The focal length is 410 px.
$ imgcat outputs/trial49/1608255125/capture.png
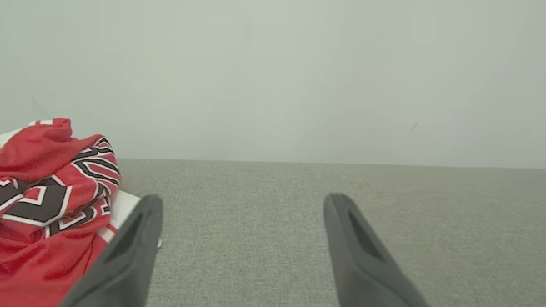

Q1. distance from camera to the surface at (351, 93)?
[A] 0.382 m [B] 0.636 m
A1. [B]

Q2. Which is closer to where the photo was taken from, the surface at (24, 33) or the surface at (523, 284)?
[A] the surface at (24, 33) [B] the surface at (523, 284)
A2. [B]

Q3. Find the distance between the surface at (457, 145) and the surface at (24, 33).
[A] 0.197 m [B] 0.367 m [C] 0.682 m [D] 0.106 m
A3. [C]

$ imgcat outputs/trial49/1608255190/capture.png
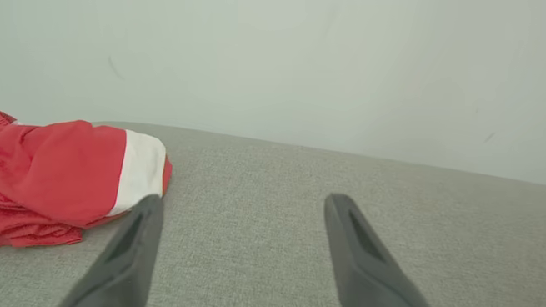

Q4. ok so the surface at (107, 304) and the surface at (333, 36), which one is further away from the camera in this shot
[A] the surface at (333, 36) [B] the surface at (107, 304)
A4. [A]

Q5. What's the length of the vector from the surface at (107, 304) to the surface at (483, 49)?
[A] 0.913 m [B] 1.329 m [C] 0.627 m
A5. [C]

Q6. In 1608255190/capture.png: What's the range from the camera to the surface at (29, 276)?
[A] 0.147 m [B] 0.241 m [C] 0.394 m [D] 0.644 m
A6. [B]

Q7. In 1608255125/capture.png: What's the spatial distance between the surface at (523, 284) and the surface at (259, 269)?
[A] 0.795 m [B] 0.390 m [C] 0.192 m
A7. [C]

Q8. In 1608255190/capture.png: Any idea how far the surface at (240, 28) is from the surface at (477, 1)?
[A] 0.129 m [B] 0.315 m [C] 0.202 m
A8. [B]

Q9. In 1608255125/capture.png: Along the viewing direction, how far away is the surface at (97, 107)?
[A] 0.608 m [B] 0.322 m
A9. [A]

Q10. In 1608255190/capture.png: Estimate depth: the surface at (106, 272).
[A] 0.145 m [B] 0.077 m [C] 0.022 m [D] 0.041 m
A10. [B]

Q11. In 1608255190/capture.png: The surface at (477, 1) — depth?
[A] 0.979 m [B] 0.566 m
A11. [B]

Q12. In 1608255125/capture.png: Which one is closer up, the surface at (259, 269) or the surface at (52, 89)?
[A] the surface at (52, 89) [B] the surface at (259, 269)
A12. [B]

